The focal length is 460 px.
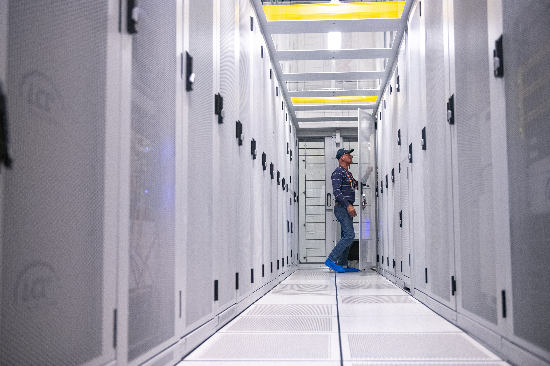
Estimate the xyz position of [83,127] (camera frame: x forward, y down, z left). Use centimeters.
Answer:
(116, -14, 49)

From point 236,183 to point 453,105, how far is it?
4.70 feet

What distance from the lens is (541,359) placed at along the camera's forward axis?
145cm

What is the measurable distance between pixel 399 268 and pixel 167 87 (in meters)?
3.69

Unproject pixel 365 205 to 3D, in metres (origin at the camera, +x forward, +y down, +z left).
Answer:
(6.57, 0.32, -1.29)

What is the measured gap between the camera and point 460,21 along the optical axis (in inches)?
93.0

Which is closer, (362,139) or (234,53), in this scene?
(234,53)

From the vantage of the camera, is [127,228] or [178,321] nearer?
[127,228]

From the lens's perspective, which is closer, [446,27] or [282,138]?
[446,27]

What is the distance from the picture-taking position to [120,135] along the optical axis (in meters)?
1.36

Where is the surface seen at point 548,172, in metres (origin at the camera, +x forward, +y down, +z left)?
(1.39, -0.03, -0.83)

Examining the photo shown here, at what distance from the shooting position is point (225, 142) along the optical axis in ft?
9.07

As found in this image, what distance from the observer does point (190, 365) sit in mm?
1736

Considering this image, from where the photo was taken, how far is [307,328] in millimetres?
2383

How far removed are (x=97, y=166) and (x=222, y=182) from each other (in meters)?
1.46

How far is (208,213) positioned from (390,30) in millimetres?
3003

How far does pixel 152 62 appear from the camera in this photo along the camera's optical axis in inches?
63.9

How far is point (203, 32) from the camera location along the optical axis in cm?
229

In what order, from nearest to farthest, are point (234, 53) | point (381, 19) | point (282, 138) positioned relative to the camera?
1. point (234, 53)
2. point (381, 19)
3. point (282, 138)

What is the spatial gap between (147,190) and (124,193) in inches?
7.1

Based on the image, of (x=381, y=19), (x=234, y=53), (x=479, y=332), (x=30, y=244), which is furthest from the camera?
(x=381, y=19)

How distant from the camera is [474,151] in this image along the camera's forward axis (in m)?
2.13

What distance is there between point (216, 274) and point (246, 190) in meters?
1.11
